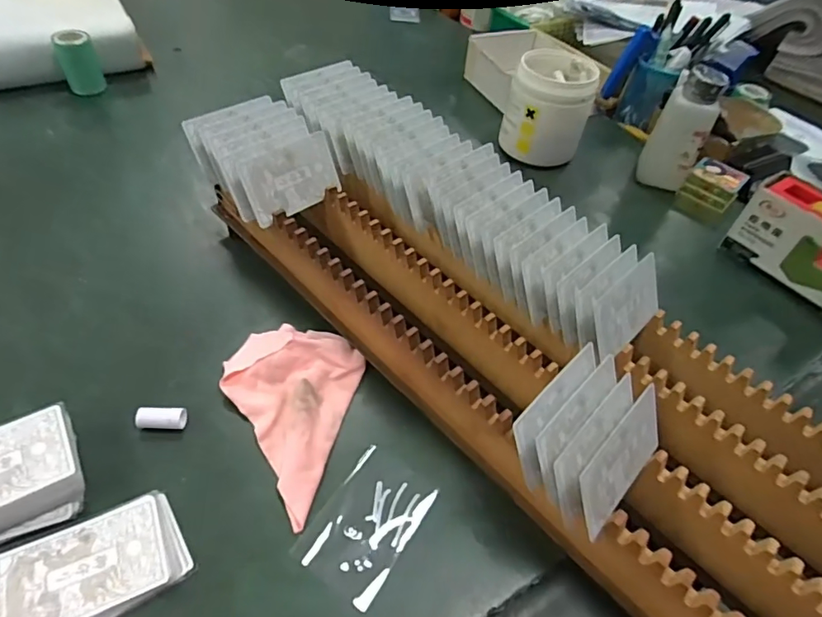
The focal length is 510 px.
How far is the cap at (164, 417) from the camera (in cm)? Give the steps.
Opposite edges: (134, 417), (187, 419)
True size ≈ 3.7 cm
Size in pixels = sqrt((187 - 134)^2 + (419 - 417)^2) = 53 px
Distance = focal length * true size / size in pixels = 510 * 3.7 / 53 = 35.6 cm
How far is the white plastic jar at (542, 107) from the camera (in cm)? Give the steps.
Opposite edges: (565, 50), (532, 165)
True size ≈ 14.3 cm
Size in pixels = sqrt((565 - 532)^2 + (165 - 50)^2) = 120 px
Distance = focal length * true size / size in pixels = 510 * 14.3 / 120 = 60.8 cm
